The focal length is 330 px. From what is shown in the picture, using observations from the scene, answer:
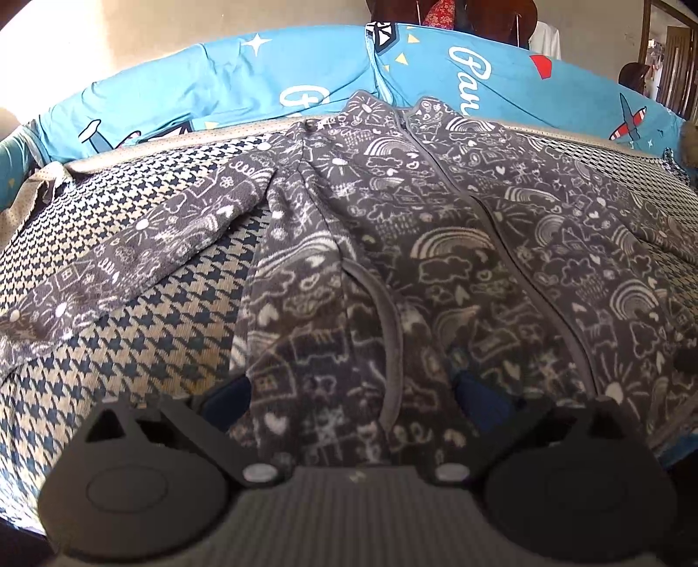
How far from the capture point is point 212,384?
0.559 ft

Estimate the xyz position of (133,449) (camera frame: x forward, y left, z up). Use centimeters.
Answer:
(5.7, 5.3, -3.5)

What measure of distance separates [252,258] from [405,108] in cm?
37.1

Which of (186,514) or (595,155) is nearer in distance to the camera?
(186,514)

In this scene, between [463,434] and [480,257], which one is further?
[480,257]

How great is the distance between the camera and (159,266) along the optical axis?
0.22 meters

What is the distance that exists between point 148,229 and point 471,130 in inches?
17.13

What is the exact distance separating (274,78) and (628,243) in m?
0.52

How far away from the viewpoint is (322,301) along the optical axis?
0.18m

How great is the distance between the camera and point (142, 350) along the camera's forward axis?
0.597ft

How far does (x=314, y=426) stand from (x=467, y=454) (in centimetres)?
9.3

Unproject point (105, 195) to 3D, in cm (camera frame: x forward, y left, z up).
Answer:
(31.7, 33.2, 13.9)

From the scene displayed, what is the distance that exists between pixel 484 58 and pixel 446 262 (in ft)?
1.52

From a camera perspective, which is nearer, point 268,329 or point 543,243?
point 268,329

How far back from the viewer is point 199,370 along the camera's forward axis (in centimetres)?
17.6

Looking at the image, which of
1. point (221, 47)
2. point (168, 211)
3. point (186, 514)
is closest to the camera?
point (186, 514)

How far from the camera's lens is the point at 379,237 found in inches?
10.06

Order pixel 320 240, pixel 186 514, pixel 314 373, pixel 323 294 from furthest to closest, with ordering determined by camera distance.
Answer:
pixel 320 240 → pixel 323 294 → pixel 314 373 → pixel 186 514

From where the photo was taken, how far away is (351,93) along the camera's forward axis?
1.433 feet

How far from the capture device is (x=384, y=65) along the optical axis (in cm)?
41.5

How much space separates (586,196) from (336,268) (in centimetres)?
30.1

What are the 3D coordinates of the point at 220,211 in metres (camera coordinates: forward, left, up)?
(0.247, 0.113, 0.074)

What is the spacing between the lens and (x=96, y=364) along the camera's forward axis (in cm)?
17.0
